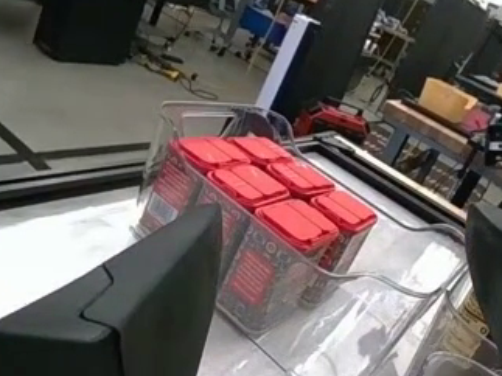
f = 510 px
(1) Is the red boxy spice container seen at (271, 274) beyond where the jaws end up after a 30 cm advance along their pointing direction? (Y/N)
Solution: N
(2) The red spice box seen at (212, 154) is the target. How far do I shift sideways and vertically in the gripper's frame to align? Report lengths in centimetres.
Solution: left by 8.5 cm and down by 9.4 cm
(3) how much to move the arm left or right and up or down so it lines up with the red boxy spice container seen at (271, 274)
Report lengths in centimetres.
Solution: left by 3.3 cm and down by 14.8 cm
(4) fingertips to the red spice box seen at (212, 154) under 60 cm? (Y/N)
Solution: Y
